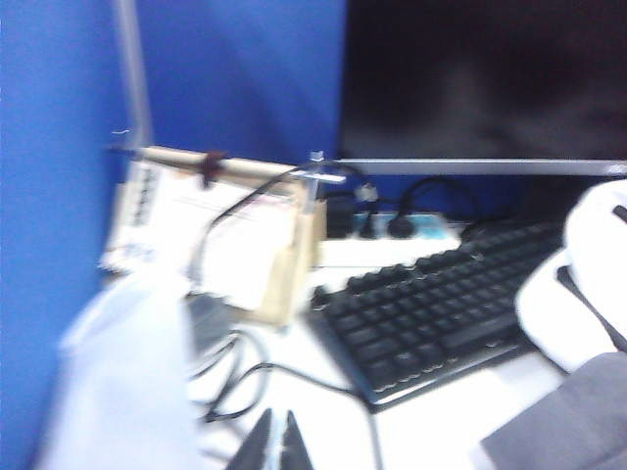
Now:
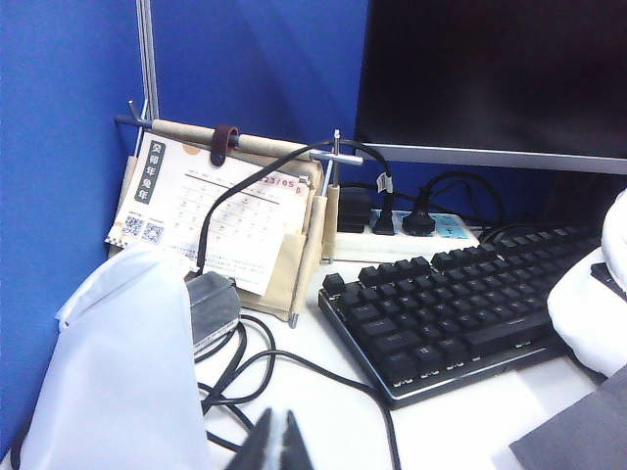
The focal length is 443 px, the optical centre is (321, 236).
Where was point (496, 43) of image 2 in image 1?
[462, 62]
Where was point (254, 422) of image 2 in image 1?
[248, 430]
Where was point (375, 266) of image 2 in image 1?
[360, 276]
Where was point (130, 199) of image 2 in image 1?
[124, 225]
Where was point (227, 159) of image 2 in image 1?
[216, 183]
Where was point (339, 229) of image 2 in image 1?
[325, 237]
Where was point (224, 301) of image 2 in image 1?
[219, 320]
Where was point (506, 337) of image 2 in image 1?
[480, 338]
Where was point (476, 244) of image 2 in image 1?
[455, 244]
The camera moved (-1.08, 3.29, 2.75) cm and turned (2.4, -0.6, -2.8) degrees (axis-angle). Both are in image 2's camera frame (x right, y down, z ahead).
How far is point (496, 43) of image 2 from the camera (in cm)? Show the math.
Same point in image 1: (462, 62)
Lens distortion: small
Corrected for the turn = (462, 62) rotated by (-2.4, 0.6, 2.8) degrees = (473, 90)
Disparity in y = 90 - 43 = 47 px
Pixels from centre = 90 - 236 = -146 px
Depth = (focal length * move down - pixels from centre * move ahead) / disparity = (443 * 3.29 - (-146) * 2.75) / 47 = (1457.47 - (-401.5)) / 47 = 1858.97 / 47 = 39.6 cm
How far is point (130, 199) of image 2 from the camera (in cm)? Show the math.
Same point in image 1: (124, 225)
Lens distortion: small
Corrected for the turn = (124, 225) rotated by (-2.4, 0.6, 2.8) degrees = (130, 234)
Disparity in y = 234 - 199 = 35 px
Pixels from centre = 234 - 236 = -2 px
Depth = (focal length * move down - pixels from centre * move ahead) / disparity = (443 * 3.29 - (-2) * 2.75) / 35 = (1457.47 - (-5.5)) / 35 = 1462.97 / 35 = 41.8 cm
